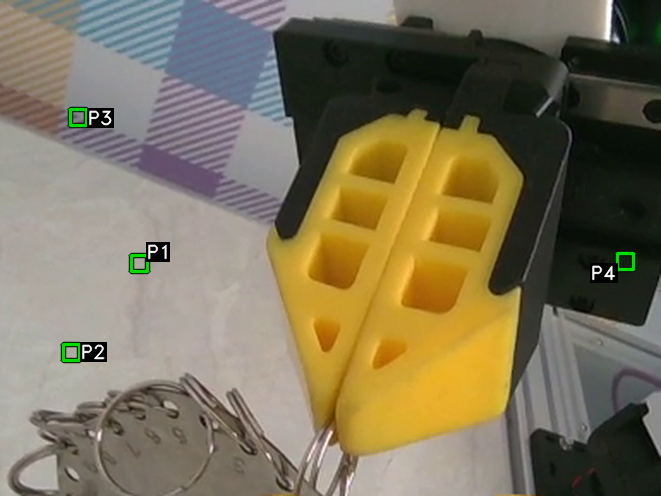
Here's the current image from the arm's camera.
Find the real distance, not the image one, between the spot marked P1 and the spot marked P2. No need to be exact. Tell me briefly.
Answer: 4 in
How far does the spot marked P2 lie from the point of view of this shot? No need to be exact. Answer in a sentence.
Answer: It's 20 in away.
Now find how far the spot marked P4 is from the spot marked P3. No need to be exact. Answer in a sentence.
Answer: I'd say 27 in.
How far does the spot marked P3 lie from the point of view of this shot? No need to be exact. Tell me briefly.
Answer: Roughly 29 in from the viewpoint.
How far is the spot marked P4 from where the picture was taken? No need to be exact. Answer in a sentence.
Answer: I'd say 6 in.
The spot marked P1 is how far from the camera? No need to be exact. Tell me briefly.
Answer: 24 in, roughly.
